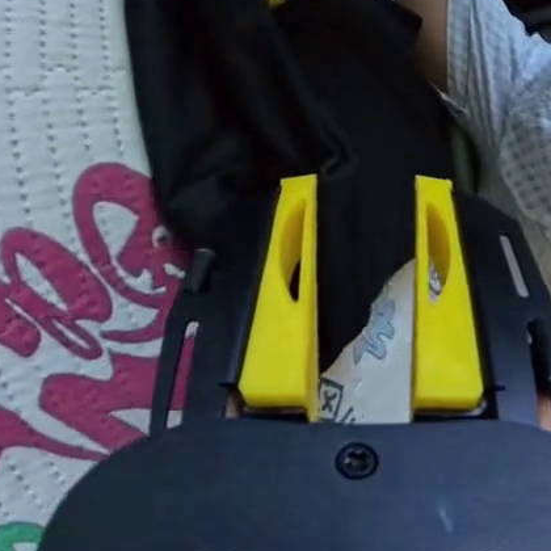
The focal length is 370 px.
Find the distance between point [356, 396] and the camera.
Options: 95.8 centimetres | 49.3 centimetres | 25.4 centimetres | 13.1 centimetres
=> 25.4 centimetres
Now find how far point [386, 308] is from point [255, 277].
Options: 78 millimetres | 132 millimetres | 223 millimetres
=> 223 millimetres
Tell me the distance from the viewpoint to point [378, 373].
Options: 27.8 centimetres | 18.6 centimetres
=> 27.8 centimetres
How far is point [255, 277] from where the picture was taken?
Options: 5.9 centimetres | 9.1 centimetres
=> 9.1 centimetres
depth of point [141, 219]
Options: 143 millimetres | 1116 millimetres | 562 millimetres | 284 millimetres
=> 143 millimetres
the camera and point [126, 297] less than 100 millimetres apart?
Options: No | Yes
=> No
